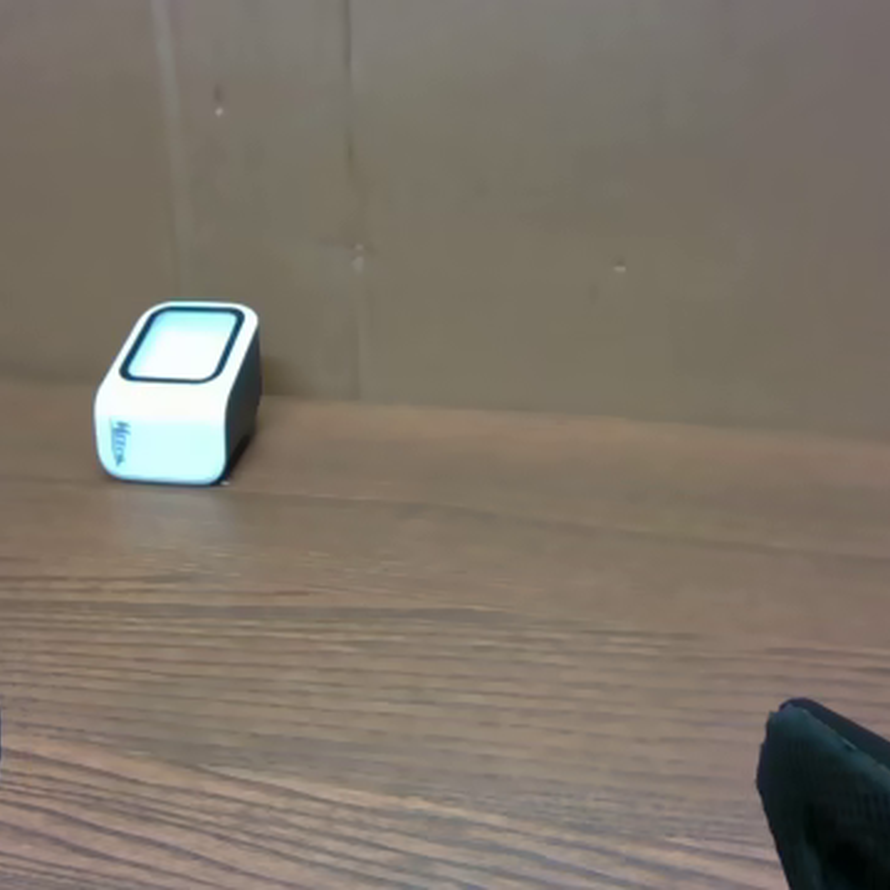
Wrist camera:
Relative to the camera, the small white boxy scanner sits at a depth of 509 mm.
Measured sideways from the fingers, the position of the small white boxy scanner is 132 mm to the left.
